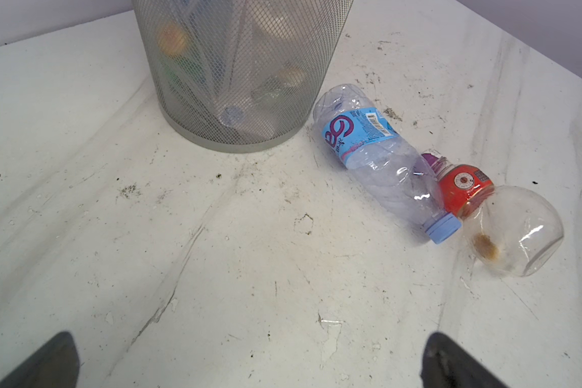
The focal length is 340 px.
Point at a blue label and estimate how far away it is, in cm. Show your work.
Pixel: (358, 127)
Opposite edges: (330, 146), (382, 116)
Apparent size = sqrt((382 - 330)^2 + (146 - 116)^2) = 60 px
True size: about 7.3 cm
Distance = focal length * true size / apparent size = 340 * 7.3 / 60 = 41.4 cm
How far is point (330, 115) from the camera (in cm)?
39.7
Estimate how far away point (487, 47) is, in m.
0.590
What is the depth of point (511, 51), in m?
0.590
